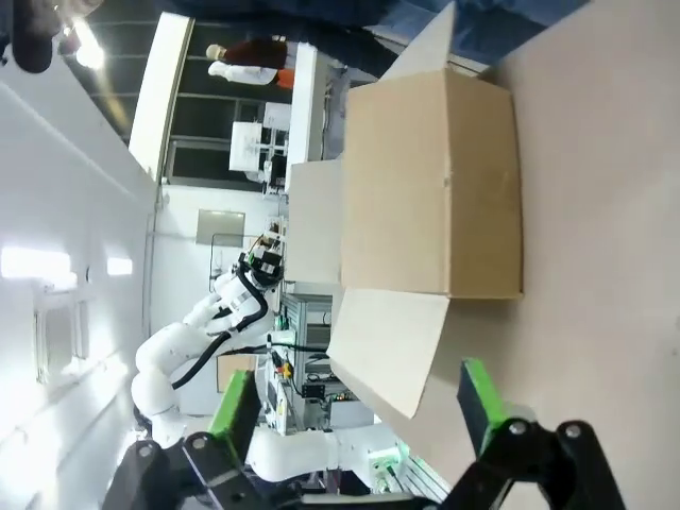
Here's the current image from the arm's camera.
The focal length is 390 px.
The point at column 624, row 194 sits 27 centimetres from the camera.
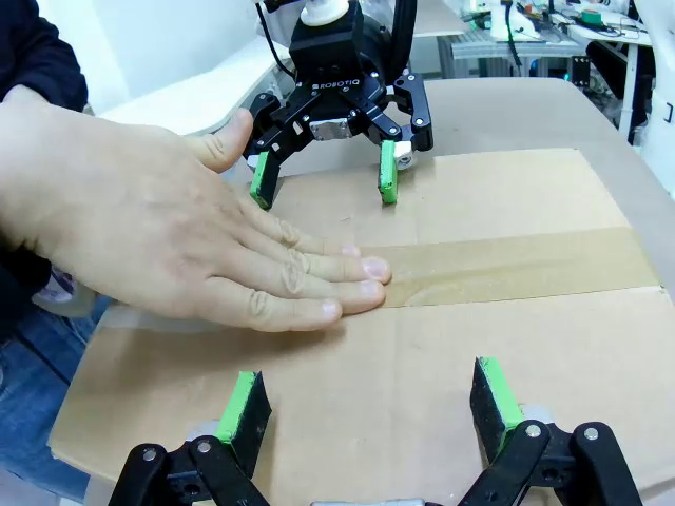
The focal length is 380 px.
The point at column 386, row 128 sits 28 centimetres from the camera.
